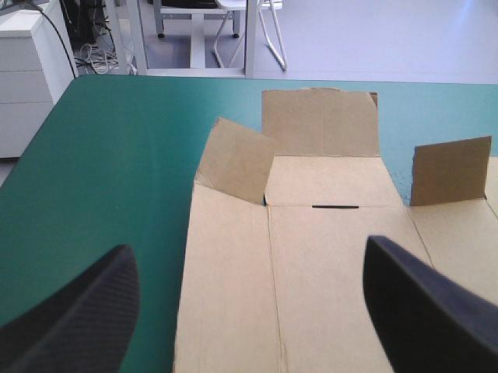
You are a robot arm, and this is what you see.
(1) Sideways move to line up with the box at column 327, row 257, please. Round it.
Solution: Right by 9 centimetres.
(2) Project the fingertip-to-box at column 327, row 257 vector onto the approach axis: how long is it? Round it.
Solution: 27 centimetres.
